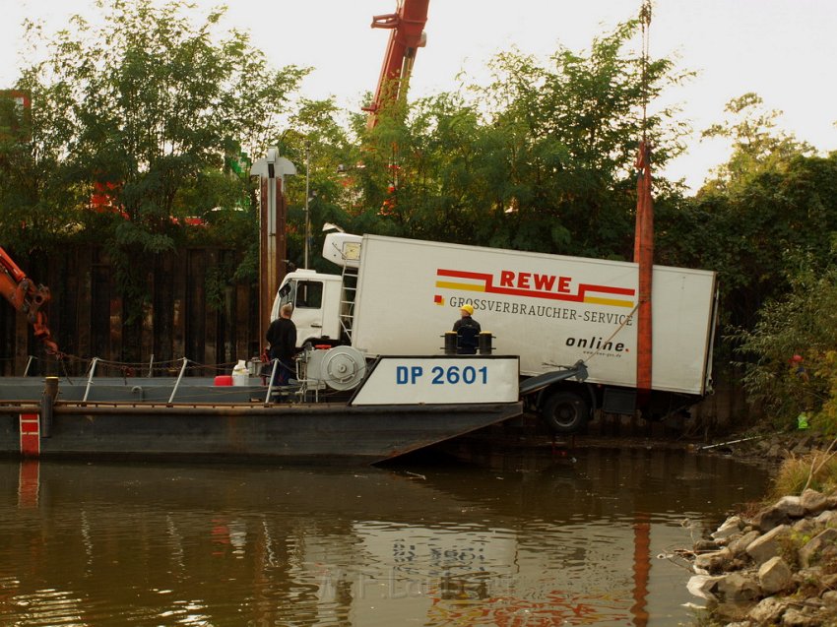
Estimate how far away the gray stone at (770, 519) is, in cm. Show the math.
Endpoints: (753, 526), (785, 512)
Real span ~ 34.0 cm
Span in the image = sqrt((785 - 753)**2 + (526 - 512)**2) = 35 px
Focal length ~ 1100 px
Depth = focal length * real span / span in the image = 1100 * 34.0 / 35 = 1068.6 cm
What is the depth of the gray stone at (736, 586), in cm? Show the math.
Endpoints: (716, 589), (760, 589)
Real span ~ 36.4 cm
Span in the image = 760 - 716 = 44 px
Depth = focal length * real span / span in the image = 1100 * 36.4 / 44 = 910.0 cm
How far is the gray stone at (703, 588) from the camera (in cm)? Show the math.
Endpoints: (687, 581), (719, 581)
Real span ~ 27.2 cm
Span in the image = 719 - 687 = 32 px
Depth = focal length * real span / span in the image = 1100 * 27.2 / 32 = 935.0 cm
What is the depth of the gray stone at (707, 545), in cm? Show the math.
Endpoints: (693, 549), (718, 544)
Real span ~ 25.8 cm
Span in the image = sqrt((718 - 693)**2 + (549 - 544)**2) = 25 px
Depth = focal length * real span / span in the image = 1100 * 25.8 / 25 = 1135.2 cm
